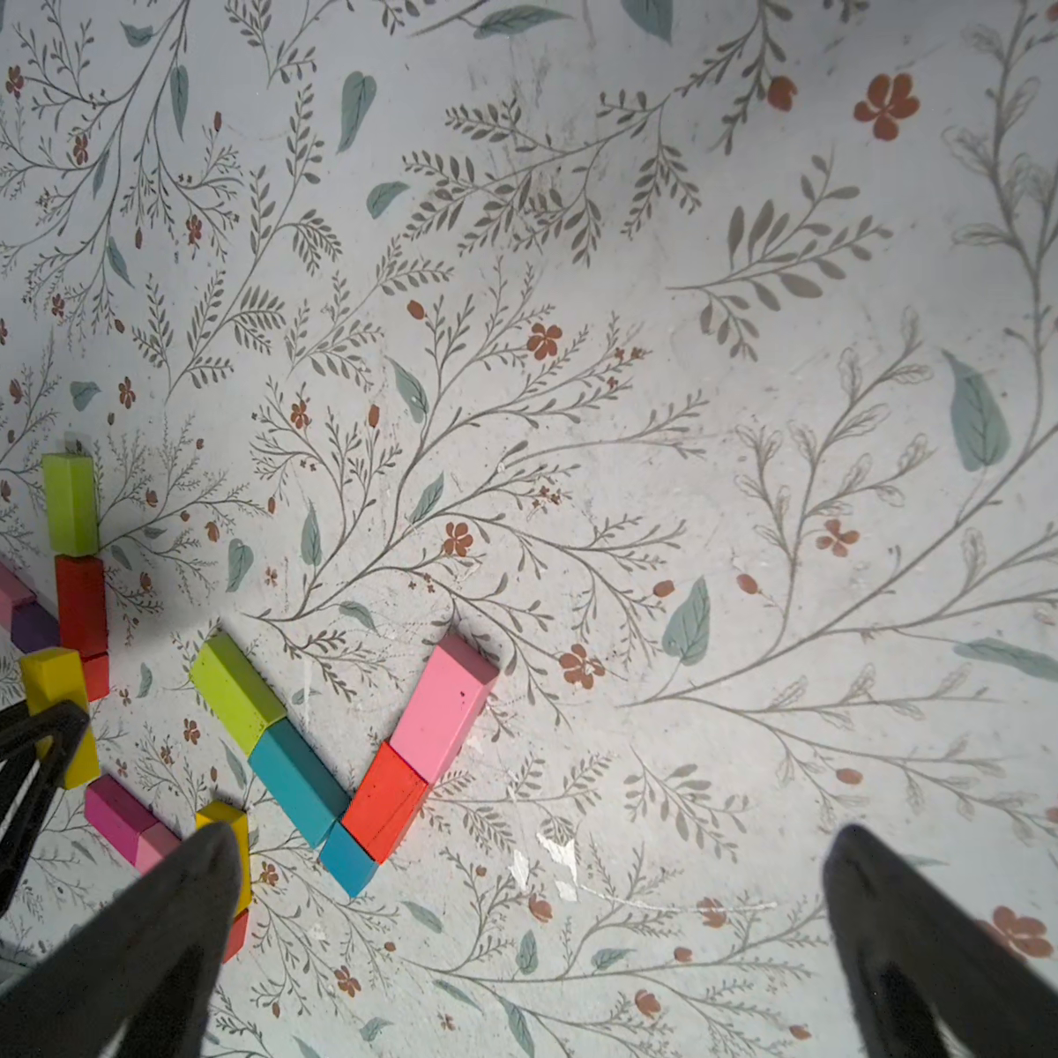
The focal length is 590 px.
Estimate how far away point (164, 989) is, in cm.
8.1
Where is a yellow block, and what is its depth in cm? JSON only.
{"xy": [55, 685], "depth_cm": 27.4}
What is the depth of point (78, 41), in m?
0.34
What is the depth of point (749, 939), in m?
0.23
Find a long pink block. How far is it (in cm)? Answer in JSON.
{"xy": [455, 685], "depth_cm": 26.3}
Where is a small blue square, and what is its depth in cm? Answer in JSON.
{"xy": [349, 865], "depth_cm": 31.0}
